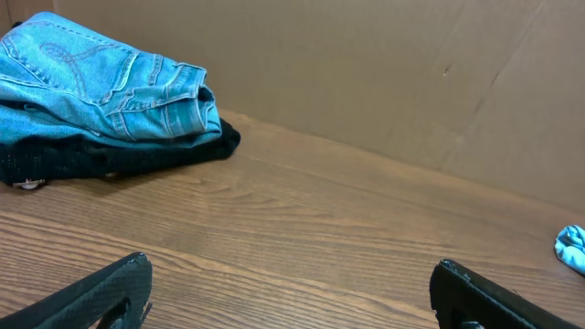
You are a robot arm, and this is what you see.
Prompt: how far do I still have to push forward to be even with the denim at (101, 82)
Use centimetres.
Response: Approx. 32.4 centimeters.

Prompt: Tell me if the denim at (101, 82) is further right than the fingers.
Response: No.

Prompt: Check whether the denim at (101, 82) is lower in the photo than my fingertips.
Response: No.

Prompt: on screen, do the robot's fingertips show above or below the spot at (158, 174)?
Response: Below.

